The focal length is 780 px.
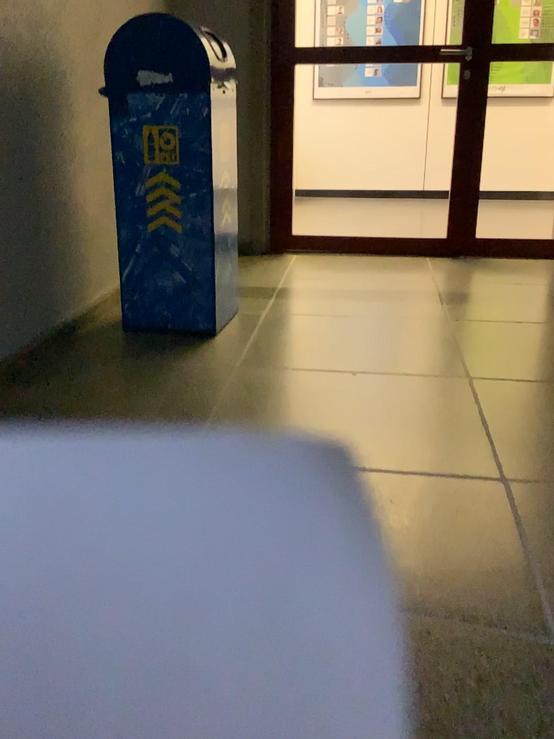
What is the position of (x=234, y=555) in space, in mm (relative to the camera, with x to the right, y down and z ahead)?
(-86, 372, 1589)

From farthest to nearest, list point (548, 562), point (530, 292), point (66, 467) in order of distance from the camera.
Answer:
point (530, 292), point (66, 467), point (548, 562)

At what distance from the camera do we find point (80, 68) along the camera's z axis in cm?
283

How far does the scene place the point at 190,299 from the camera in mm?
2798

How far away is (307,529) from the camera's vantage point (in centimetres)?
164

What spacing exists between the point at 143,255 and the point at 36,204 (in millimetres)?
425

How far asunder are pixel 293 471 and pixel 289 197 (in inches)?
108

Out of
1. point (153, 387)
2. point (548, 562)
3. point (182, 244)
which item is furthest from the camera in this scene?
point (182, 244)

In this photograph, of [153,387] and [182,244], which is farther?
[182,244]

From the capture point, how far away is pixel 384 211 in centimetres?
434

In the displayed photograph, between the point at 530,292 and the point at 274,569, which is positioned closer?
the point at 274,569

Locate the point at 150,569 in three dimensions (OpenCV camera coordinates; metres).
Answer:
(-0.25, 0.40, 1.57)

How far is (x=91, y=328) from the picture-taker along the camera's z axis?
2.91 m

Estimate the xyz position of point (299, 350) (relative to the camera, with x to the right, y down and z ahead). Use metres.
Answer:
(0.08, -0.07, 2.70)

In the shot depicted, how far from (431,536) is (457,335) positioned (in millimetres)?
1368

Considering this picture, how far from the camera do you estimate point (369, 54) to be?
4.04 metres

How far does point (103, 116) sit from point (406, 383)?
1.66m

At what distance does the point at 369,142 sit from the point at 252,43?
822mm

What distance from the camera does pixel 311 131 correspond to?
4220mm

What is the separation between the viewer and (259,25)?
4.04m

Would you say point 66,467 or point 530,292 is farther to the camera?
point 530,292

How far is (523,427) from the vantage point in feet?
6.77

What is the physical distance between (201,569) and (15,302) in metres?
1.23
